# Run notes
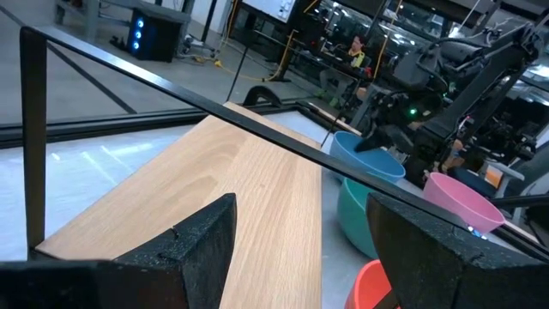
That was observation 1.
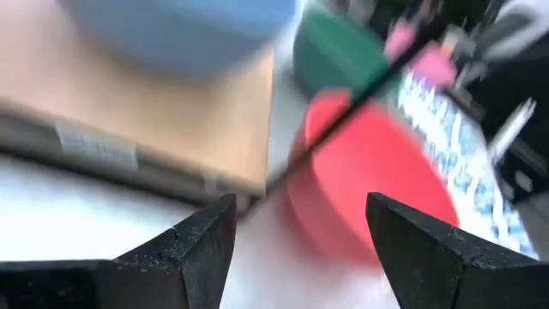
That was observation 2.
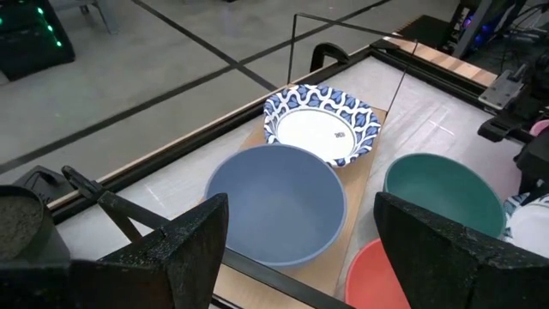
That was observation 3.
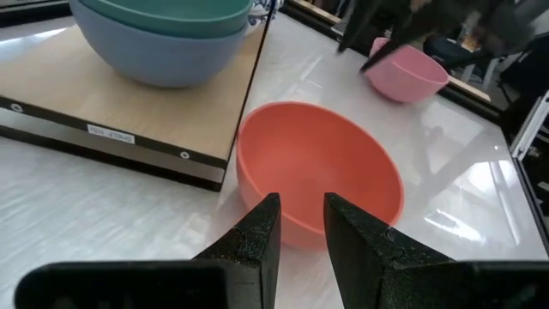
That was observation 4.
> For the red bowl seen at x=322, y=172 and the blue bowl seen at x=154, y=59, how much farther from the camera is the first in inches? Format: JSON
{"estimate_in": 3.2}
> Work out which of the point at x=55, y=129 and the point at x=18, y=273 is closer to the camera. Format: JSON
{"estimate": "point at x=18, y=273"}
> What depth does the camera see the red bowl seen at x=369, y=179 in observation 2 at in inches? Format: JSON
{"estimate_in": 10.7}
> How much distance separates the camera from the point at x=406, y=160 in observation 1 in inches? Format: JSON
{"estimate_in": 29.3}
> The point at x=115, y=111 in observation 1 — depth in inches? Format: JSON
{"estimate_in": 93.5}
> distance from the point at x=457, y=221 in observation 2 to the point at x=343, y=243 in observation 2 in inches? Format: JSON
{"estimate_in": 4.1}
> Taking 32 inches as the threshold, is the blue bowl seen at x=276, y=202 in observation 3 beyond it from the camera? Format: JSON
{"estimate": false}
